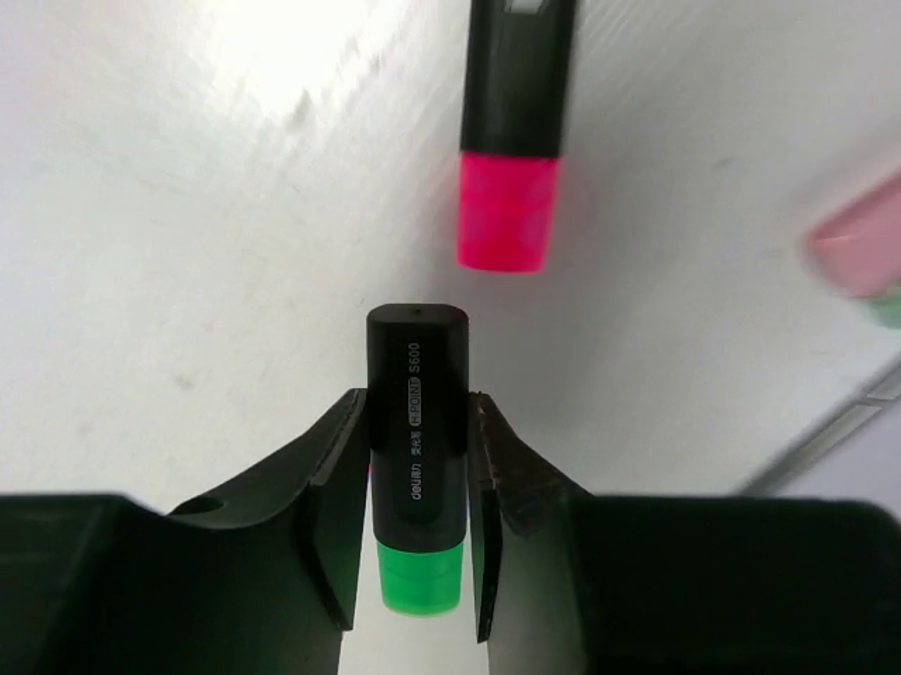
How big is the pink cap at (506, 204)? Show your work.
Actual span: about 3.3 cm
Opposite edges: (501, 270), (510, 158)
Span in the image = sqrt((510 - 501)^2 + (270 - 158)^2) = 112 px
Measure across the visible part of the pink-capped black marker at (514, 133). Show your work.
Actual span: about 2.7 cm
Opposite edges: (462, 129), (561, 138)
Span in the image = sqrt((561 - 462)^2 + (138 - 129)^2) = 99 px
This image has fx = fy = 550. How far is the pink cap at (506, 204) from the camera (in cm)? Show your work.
Distance from the camera = focal length * actual span / span in the image = 550 * 3.3 / 112 = 16.2 cm
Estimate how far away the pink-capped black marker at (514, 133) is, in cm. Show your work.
Distance from the camera = focal length * actual span / span in the image = 550 * 2.7 / 99 = 15.0 cm
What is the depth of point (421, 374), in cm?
12.7
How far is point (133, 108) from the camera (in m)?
0.16
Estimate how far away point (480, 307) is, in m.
0.19
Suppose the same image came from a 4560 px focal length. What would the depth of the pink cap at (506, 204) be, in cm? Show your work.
Distance from the camera = focal length * actual span / span in the image = 4560 * 3.3 / 112 = 134.4 cm
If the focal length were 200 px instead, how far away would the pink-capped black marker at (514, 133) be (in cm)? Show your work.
Distance from the camera = focal length * actual span / span in the image = 200 * 2.7 / 99 = 5.5 cm
